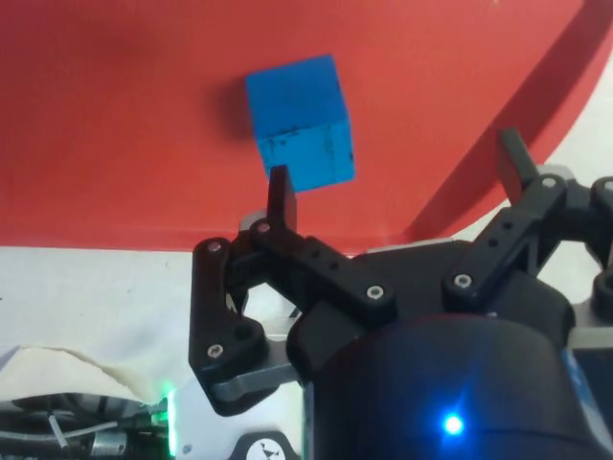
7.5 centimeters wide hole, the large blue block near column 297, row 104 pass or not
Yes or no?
yes
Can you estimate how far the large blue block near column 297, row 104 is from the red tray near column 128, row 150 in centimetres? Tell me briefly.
Approximately 11.8 centimeters.
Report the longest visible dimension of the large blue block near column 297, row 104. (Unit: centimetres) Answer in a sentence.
My estimate is 6.6 centimeters.
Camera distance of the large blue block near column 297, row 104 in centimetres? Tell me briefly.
29.5 centimeters.
